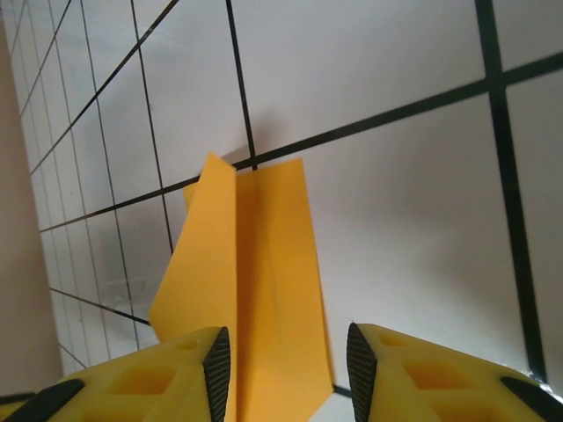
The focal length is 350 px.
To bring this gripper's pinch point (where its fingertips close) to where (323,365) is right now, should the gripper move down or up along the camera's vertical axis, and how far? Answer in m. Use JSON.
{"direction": "down", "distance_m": 0.029}

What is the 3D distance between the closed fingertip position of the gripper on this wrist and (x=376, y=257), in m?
0.046

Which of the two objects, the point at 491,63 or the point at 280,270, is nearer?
the point at 491,63

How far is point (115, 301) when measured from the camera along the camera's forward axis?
0.341 m

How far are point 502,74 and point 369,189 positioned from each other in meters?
0.049

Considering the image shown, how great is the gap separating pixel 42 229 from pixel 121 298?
0.371 m

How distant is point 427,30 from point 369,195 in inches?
2.05

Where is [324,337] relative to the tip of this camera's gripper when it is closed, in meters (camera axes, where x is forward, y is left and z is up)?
(0.050, -0.016, -0.016)

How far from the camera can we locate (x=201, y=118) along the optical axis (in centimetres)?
18.8

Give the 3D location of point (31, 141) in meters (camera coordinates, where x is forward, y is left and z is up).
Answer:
(0.556, 0.404, 0.118)

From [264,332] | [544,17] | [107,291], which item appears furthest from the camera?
[107,291]

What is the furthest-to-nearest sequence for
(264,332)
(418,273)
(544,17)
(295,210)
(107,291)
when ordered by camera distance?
(107,291) → (264,332) → (295,210) → (418,273) → (544,17)

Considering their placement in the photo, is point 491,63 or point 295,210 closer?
point 491,63

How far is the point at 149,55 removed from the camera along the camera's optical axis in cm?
22.2

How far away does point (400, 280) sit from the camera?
0.115 metres

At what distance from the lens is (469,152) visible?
0.095m

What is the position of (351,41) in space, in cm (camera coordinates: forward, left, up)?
(11.7, -2.4, 5.8)

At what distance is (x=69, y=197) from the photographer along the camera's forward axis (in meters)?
0.421

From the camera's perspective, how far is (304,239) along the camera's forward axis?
0.144 meters

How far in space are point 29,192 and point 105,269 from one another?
39.7 centimetres

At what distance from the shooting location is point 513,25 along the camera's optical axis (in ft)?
0.276

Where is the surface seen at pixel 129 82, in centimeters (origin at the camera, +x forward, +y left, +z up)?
(25.0, 11.0, 9.6)

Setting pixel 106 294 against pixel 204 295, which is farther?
pixel 106 294

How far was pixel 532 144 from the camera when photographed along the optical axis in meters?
0.084

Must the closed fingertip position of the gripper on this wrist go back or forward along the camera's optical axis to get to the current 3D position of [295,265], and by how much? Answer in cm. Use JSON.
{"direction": "forward", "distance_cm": 5.7}

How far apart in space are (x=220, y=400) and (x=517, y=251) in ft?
0.280
